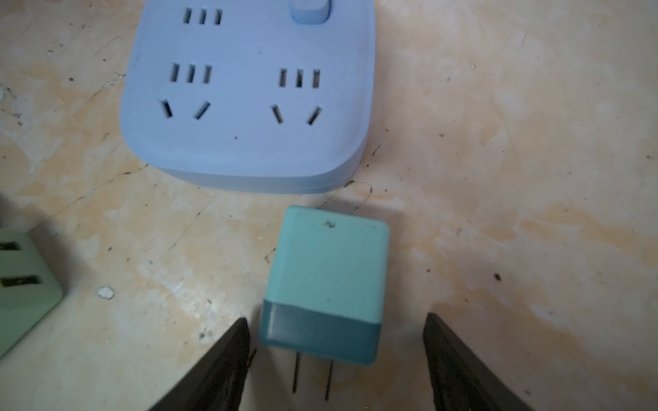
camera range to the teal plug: 3 inches.
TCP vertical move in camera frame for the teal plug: Up.
